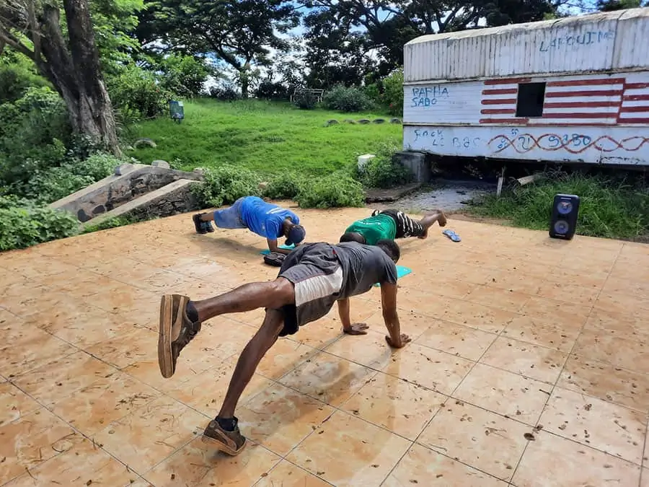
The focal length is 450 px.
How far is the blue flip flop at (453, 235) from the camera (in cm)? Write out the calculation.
Opposite edges: (444, 229), (460, 241)
Real size ≈ 30.0 cm
Size in pixels = √((460 - 444)² + (241 - 229)²) = 20 px
Depth = focal length × real size / size in pixels = 450 × 30.0 / 20 = 675.0 cm
